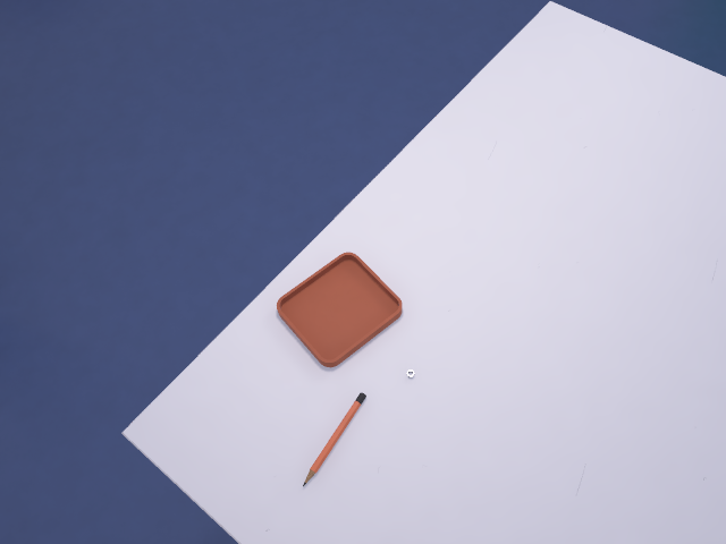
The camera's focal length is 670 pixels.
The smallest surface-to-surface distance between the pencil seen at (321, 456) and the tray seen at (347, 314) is 54 mm.
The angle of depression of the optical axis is 59°.
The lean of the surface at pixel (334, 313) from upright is 90°.
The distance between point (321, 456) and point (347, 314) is 210 mm.
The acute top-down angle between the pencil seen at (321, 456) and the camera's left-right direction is 58°.
